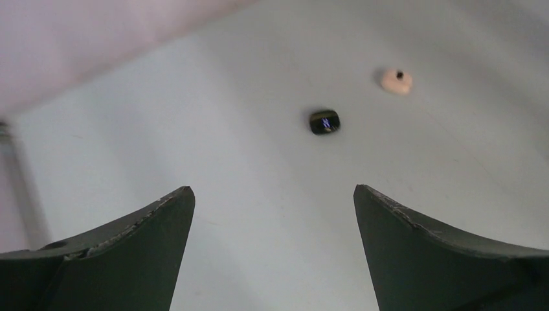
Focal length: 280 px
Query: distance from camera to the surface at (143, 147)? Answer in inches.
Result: approximately 19.9 inches
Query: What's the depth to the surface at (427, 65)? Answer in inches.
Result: approximately 21.6 inches
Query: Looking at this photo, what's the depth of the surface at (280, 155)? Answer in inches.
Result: approximately 19.3 inches
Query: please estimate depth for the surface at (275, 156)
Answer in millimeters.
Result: approximately 490 millimeters
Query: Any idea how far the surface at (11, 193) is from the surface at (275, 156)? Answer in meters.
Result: approximately 0.487 meters
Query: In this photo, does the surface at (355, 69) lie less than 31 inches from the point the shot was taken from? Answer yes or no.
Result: yes
